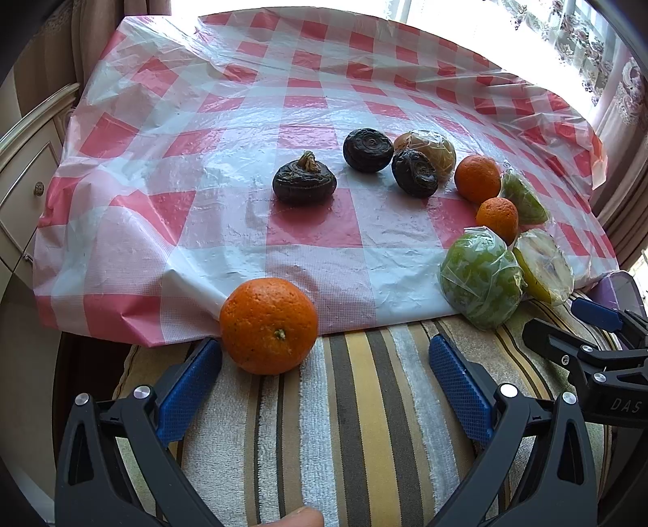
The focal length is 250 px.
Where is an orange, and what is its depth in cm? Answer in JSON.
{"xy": [268, 325], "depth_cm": 8.8}
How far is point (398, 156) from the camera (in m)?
0.168
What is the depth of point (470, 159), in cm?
17.0
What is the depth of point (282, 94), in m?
0.295
